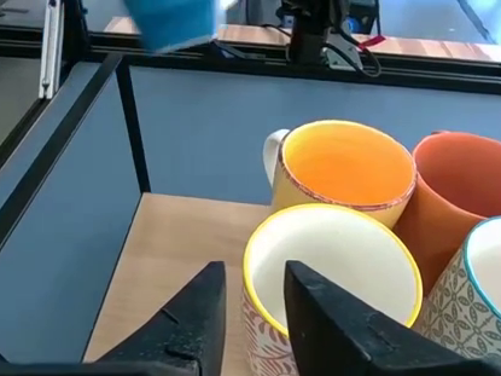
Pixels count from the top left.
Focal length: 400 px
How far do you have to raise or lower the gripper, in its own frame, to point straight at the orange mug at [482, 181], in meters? 0.021 down
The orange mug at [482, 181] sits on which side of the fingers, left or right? right
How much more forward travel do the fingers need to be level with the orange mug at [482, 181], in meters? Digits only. 0.173
